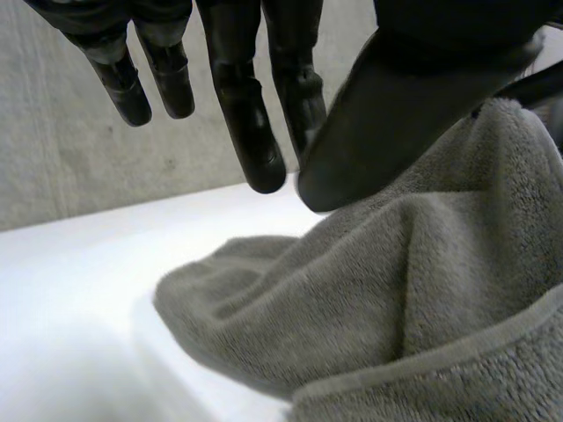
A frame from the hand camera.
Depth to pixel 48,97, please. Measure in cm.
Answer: 56.2
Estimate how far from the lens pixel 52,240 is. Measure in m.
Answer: 0.519
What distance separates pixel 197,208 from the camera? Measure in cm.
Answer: 68.1
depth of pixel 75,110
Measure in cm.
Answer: 59.3
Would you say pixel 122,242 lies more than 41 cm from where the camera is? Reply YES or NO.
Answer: YES
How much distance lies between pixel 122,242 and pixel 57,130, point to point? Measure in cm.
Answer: 24.4
